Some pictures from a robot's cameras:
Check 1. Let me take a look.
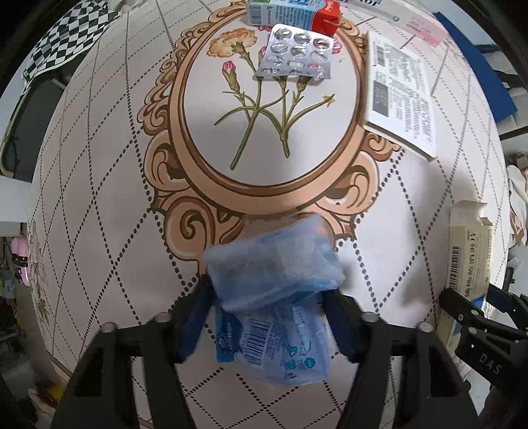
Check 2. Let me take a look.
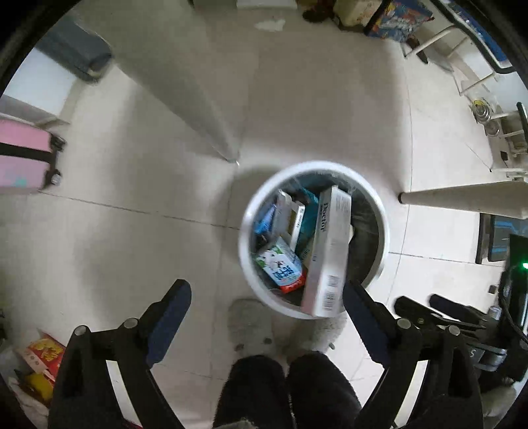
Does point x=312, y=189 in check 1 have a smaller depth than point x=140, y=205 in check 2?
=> Yes
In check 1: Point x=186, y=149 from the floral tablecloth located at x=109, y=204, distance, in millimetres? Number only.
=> 90
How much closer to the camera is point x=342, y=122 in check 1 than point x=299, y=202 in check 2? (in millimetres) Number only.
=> 188
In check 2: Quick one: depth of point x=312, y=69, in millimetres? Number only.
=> 512
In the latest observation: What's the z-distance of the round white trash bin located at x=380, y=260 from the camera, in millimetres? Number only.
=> 302
